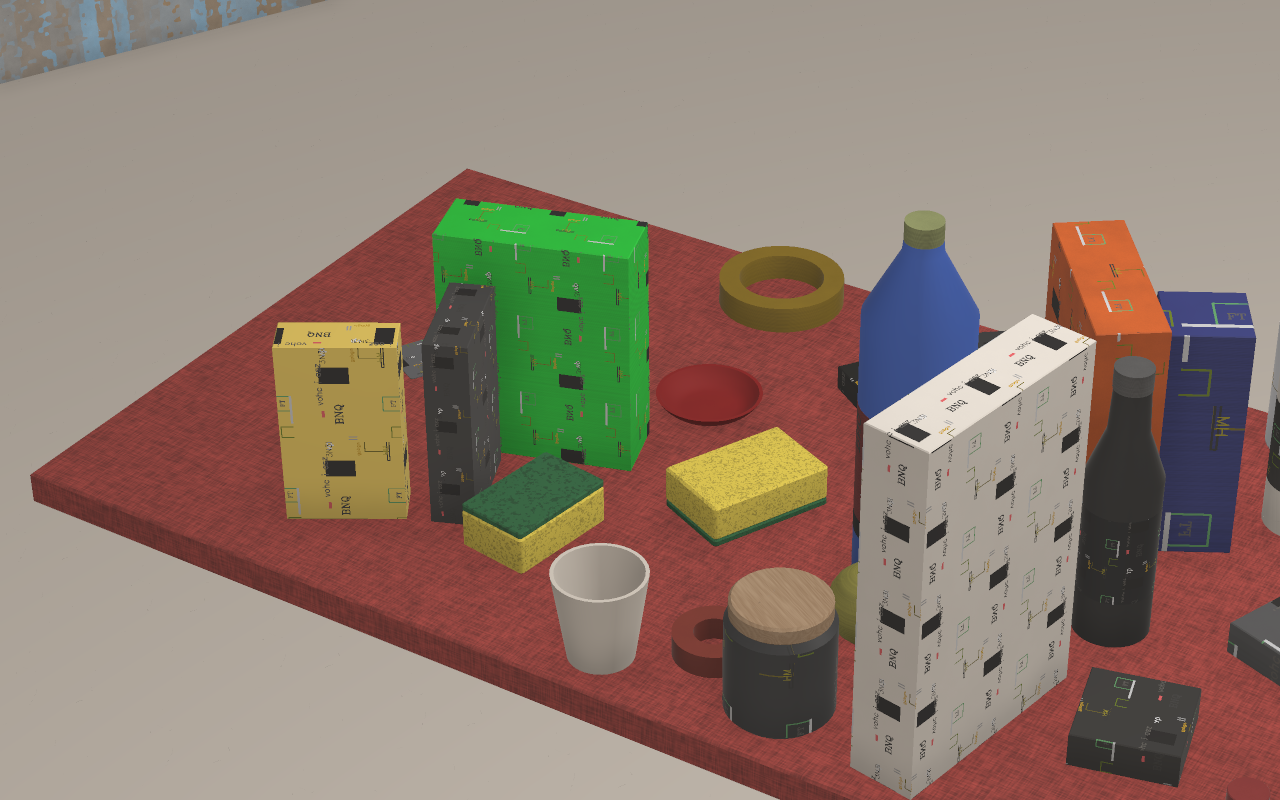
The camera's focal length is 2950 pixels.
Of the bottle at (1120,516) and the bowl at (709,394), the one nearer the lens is the bottle.
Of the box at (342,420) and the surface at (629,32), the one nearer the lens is the box at (342,420).
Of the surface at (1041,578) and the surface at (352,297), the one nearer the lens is the surface at (1041,578).
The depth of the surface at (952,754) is 210cm.
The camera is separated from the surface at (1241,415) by 226cm.
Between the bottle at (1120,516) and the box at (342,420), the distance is 61cm.
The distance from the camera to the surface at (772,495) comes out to 235cm.
